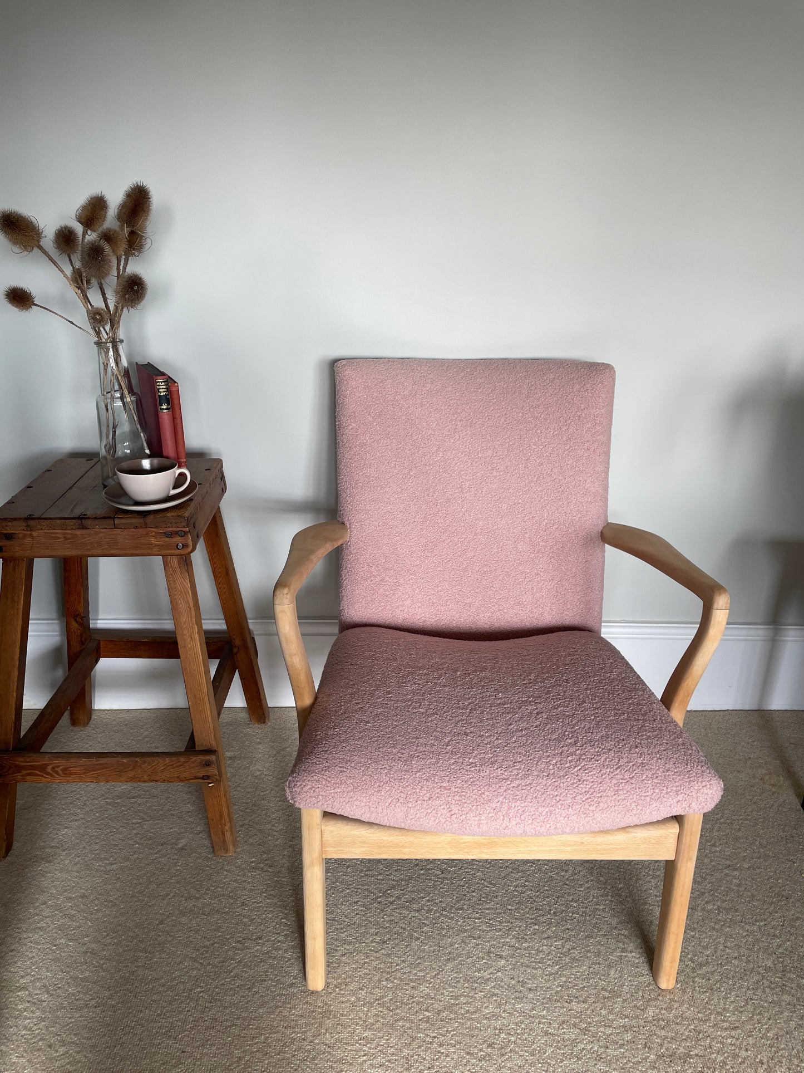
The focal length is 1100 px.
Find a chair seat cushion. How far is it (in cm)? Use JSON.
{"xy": [493, 736], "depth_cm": 142.4}
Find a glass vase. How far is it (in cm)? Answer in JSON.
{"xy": [117, 411], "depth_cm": 168.2}
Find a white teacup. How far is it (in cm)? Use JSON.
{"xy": [151, 479], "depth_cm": 160.7}
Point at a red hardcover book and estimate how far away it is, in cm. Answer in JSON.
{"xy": [150, 406], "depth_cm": 173.5}
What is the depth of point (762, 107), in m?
1.751
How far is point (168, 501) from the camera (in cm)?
163.9
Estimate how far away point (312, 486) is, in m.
1.970
